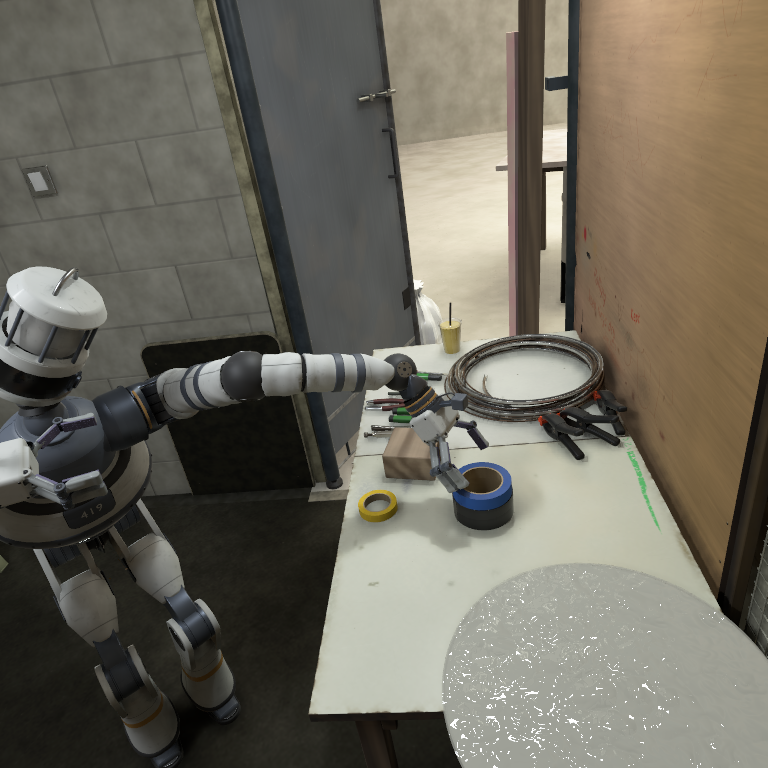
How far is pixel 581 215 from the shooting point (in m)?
1.673

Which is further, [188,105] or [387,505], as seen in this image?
[188,105]

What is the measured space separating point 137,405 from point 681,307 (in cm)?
100.7

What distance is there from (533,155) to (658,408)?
175.6 cm

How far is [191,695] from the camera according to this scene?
156.9 cm

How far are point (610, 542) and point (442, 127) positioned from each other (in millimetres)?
10781

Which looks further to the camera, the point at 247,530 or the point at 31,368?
the point at 247,530

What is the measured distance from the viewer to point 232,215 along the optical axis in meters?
1.920

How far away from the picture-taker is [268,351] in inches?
83.99

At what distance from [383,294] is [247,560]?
120.6 cm

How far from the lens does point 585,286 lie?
1.701 m

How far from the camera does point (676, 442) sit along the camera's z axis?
1.087m

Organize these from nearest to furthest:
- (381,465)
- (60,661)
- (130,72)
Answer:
1. (381,465)
2. (130,72)
3. (60,661)

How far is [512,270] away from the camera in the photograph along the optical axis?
9.681ft

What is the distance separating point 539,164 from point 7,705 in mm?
2743

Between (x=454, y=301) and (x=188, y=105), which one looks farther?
(x=454, y=301)

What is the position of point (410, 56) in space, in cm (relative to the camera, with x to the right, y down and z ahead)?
(45.1, -557.1, 1012.7)

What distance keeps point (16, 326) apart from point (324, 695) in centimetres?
71.8

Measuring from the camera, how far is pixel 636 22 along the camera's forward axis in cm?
110.0

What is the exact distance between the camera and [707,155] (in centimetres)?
85.9

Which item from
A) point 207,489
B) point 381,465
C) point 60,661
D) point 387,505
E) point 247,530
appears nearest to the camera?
point 387,505

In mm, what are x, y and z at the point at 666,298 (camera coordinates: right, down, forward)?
(509, -154, 1072)

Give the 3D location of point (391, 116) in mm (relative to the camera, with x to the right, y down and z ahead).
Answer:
(30, -1078, 2399)
